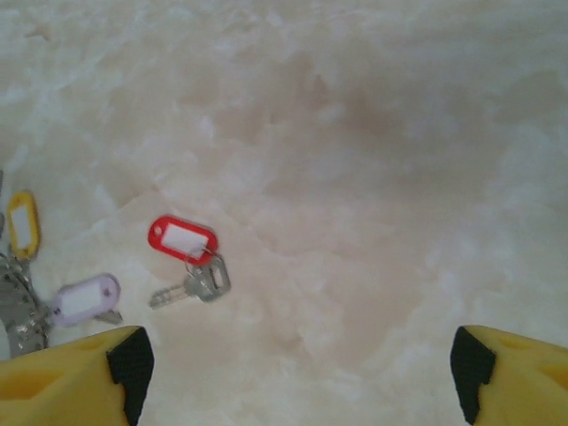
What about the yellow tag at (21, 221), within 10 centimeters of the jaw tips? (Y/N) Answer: N
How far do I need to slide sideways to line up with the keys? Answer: left by 5.8 centimeters
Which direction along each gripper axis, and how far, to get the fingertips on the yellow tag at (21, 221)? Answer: left by 19.9 centimeters, down by 5.2 centimeters and forward by 16.1 centimeters
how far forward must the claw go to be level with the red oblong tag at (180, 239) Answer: 12.4 centimeters
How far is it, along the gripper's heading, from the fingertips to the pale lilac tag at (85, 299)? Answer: 11.7 centimeters
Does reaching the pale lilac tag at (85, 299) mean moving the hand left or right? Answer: left
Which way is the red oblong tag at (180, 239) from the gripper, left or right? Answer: left
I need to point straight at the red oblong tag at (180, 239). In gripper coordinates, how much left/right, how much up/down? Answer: left by 7.3 centimeters and down by 4.4 centimeters
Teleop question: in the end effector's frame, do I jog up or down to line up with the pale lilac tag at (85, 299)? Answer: down
